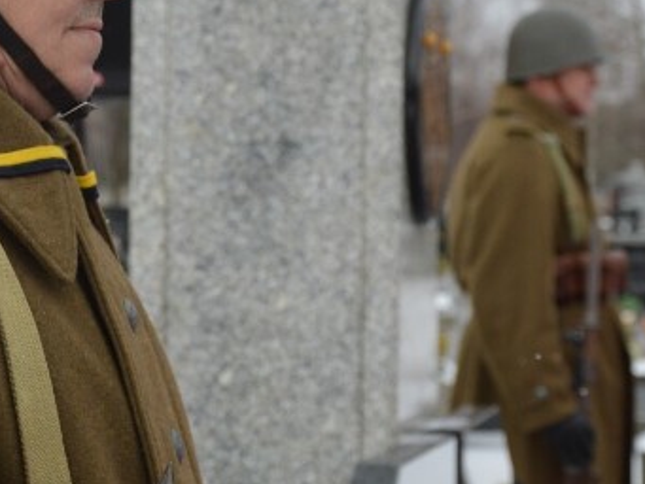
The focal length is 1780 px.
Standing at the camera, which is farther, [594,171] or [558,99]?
[594,171]

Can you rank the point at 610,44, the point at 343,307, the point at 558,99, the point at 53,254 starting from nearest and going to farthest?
the point at 53,254 < the point at 343,307 < the point at 558,99 < the point at 610,44

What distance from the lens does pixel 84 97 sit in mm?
2028

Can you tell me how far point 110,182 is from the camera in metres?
20.5

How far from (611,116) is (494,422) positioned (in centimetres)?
3858

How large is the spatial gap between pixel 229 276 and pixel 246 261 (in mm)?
61

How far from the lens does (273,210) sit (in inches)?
190

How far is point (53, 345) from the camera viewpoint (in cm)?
187

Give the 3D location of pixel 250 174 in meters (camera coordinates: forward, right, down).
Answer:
(4.82, -0.19, -0.18)

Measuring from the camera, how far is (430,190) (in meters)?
5.29

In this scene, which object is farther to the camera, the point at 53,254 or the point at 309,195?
the point at 309,195

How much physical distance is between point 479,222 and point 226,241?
3.82 ft

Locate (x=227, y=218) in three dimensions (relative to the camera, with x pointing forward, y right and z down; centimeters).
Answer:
(483, -26, -6)

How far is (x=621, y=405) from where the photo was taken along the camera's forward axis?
6.04 metres

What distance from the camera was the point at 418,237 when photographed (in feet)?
17.6

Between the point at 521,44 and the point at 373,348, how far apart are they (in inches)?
71.9

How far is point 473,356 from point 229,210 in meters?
1.55

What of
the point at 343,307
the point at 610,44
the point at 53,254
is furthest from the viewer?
the point at 610,44

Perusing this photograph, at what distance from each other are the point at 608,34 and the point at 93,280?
37392 millimetres

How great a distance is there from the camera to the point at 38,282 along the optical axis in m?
1.90

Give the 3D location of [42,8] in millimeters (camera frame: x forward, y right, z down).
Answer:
(1980, -312, -261)

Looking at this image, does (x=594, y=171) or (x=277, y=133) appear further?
(x=594, y=171)

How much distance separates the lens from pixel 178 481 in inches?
80.1
